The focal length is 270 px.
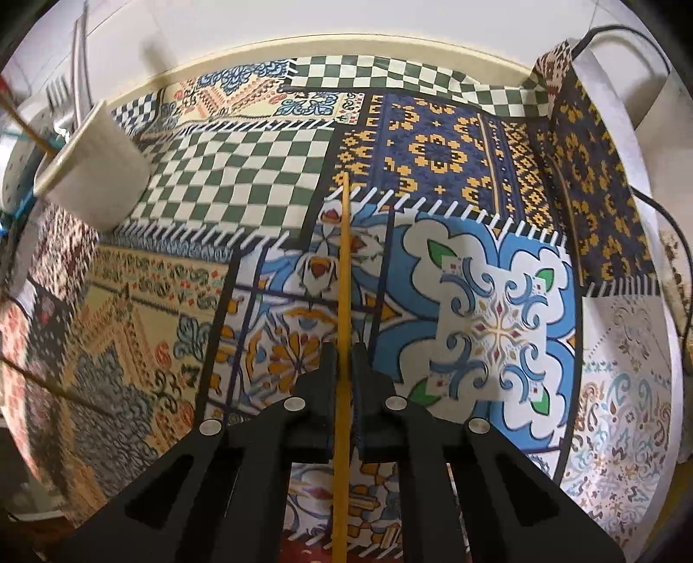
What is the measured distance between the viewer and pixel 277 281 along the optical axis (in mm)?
142

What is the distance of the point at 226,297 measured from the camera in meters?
0.142

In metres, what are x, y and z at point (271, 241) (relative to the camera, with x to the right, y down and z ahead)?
(-0.043, -0.024, 0.150)

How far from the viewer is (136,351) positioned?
133 mm

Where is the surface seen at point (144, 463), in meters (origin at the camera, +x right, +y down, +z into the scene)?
(-0.134, 0.121, 0.108)

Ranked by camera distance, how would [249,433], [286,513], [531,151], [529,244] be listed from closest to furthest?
[249,433] → [286,513] → [529,244] → [531,151]

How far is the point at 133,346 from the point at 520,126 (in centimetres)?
35.9

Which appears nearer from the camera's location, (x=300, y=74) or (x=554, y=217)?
(x=554, y=217)

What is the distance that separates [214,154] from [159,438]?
212mm

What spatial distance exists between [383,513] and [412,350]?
92 millimetres

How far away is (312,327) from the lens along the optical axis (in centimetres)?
13.3

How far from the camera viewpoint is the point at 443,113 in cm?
18.3

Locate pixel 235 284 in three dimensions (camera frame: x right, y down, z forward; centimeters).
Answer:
(-6.3, 0.2, 14.4)

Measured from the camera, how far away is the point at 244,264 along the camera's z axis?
0.482 ft

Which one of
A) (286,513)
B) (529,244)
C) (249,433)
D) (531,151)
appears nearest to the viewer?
(249,433)

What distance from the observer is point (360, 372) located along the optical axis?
0.096 meters

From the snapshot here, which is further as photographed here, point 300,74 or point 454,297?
point 300,74

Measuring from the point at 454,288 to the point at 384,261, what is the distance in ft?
0.134

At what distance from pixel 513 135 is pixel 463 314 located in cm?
17.7

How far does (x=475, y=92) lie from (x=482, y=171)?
0.358 feet

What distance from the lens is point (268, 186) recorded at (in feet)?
0.537

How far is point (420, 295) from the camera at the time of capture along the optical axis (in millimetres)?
134
